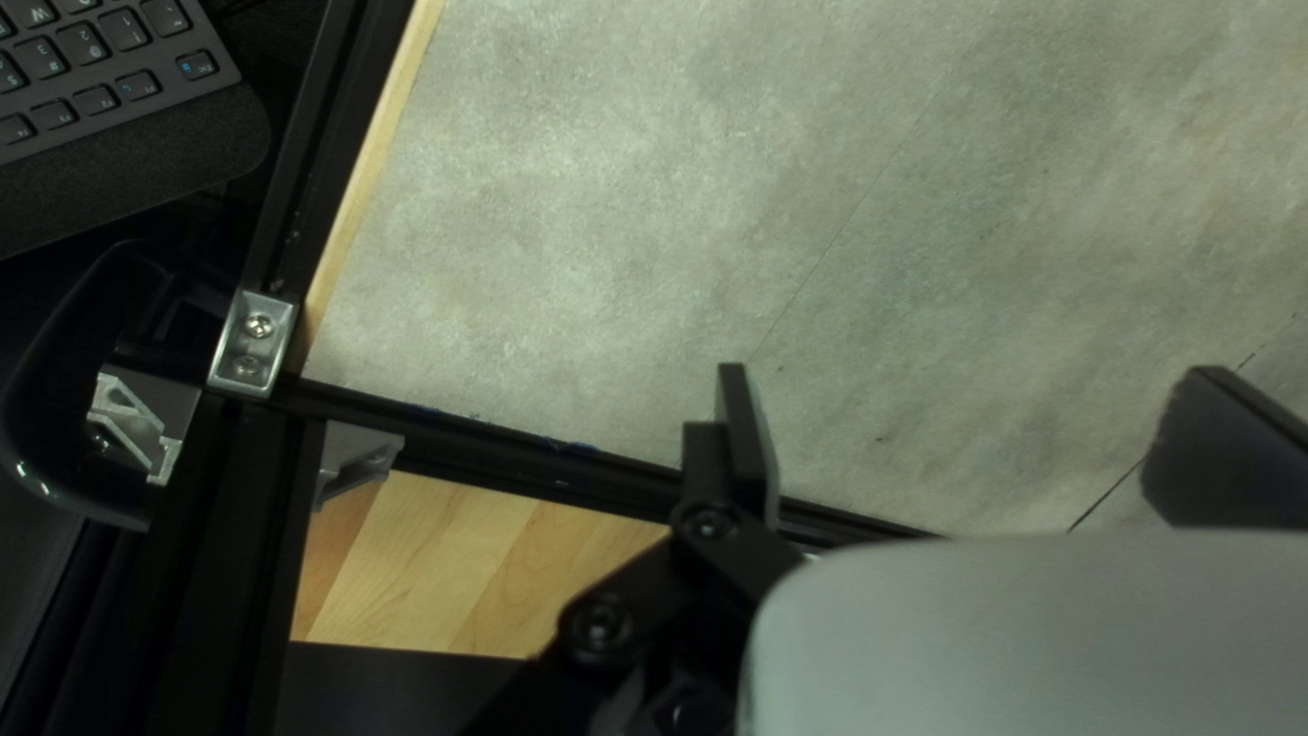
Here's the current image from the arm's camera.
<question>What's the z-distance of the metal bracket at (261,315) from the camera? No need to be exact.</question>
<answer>Somewhere near 0.25 m.</answer>
